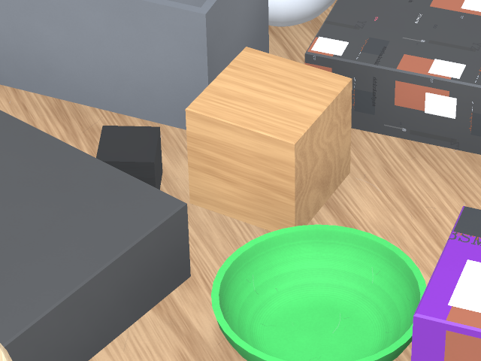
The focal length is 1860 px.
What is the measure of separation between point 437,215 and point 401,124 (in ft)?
0.185

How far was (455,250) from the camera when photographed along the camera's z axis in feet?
2.198

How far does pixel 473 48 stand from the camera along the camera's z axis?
32.96 inches

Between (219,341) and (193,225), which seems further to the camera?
(193,225)

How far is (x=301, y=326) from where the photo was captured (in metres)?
0.747

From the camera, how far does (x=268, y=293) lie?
0.757 metres

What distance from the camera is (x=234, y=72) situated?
80.2 cm

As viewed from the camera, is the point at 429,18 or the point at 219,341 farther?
the point at 429,18

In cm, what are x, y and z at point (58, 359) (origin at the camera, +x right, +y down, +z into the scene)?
(-7.1, 6.9, 72.0)

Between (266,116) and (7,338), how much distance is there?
0.156 metres

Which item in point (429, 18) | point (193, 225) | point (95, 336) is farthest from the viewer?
point (429, 18)

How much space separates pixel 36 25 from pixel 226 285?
18.4 centimetres

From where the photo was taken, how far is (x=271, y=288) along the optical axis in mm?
758

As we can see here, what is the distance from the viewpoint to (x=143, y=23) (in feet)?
2.721

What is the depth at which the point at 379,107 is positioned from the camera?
841 millimetres

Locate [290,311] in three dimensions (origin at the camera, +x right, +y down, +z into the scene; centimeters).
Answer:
(2.0, 5.3, 75.3)

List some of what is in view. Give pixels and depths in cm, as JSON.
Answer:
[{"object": "cube", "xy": [269, 141], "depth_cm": 76.8}]
